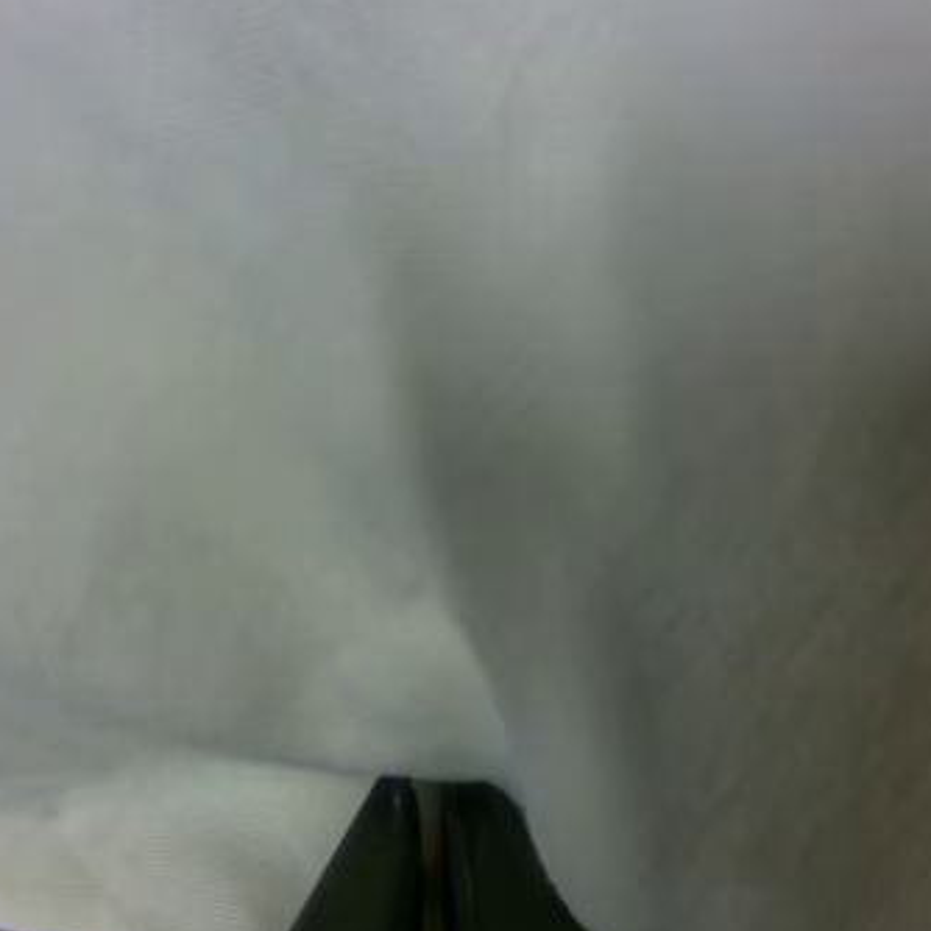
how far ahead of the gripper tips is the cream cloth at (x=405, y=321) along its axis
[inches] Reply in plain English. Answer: In the gripper's forward direction, the gap from the tips to the cream cloth at (x=405, y=321) measures 1.5 in.
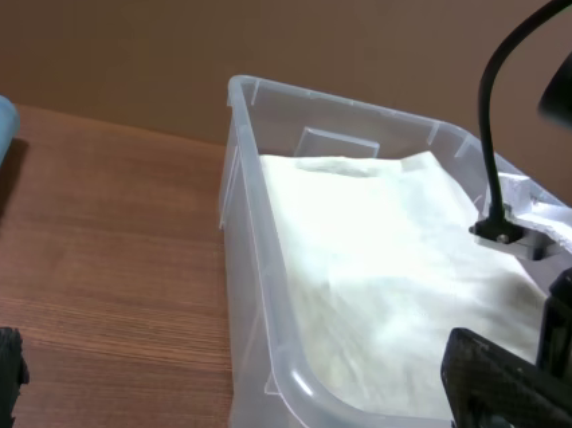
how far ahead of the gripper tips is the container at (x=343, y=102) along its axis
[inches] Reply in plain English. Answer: In the gripper's forward direction, the gap from the tips to the container at (x=343, y=102) measures 15.3 in.
